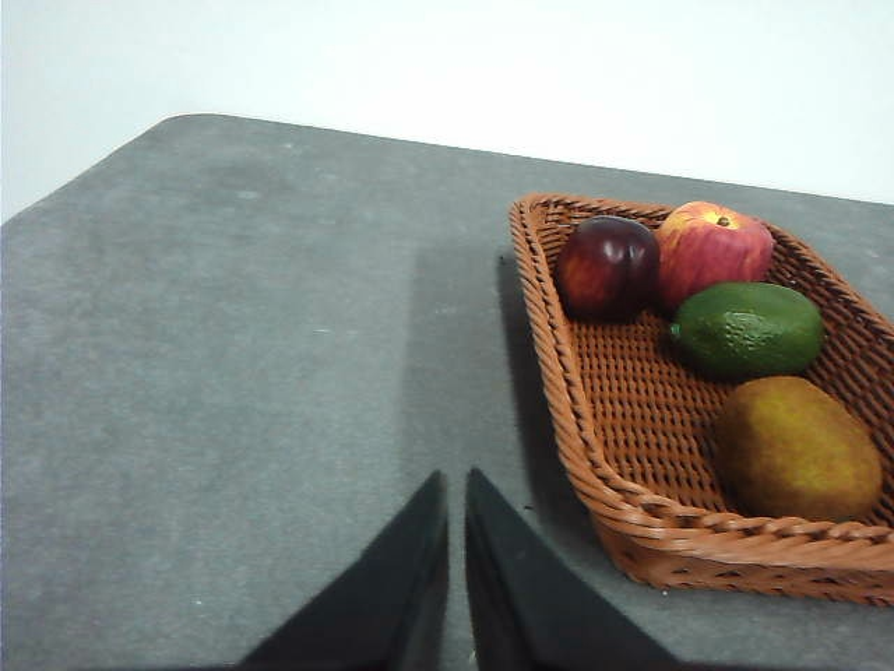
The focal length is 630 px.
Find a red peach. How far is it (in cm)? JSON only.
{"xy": [713, 250], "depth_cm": 37.1}
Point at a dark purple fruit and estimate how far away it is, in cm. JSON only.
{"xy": [608, 267], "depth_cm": 36.7}
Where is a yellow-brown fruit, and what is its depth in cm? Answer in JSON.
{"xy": [796, 448], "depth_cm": 25.4}
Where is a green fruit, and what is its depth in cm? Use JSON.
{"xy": [748, 329], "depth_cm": 33.4}
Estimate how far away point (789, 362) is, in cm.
33.9
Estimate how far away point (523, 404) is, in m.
0.334
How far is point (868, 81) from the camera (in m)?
0.675
